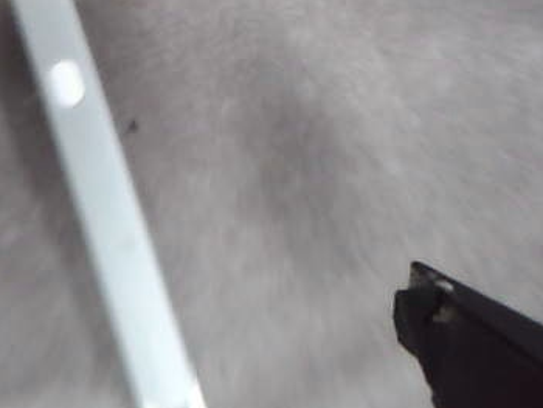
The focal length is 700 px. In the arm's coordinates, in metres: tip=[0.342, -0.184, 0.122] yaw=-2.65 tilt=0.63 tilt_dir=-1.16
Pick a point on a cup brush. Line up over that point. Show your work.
Cup brush: pixel (106, 210)
Where the gripper would land: (155, 312)
Offset right in the picture ≈ -0.017 m
Offset up in the picture ≈ 0.033 m
Picture right, in the arm's axes = (cos(yaw), sin(yaw)) = (cos(-2.65), sin(-2.65)) = (-0.882, -0.472)
Picture up, in the arm's axes = (-sin(yaw), cos(yaw)) = (0.472, -0.882)
Move = offset right * picture right + offset up * picture up = -0.017 * (-0.882, -0.472) + 0.033 * (0.472, -0.882) = (0.031, -0.021) m
New position = tip + move = (0.342, -0.184) + (0.031, -0.021) = (0.373, -0.205) m
Distance to move = sqrt(0.031^2 + (-0.021)^2) = 0.037 m
Lined up already (within 0.02 m)? 0.037 >= 0.02, so no
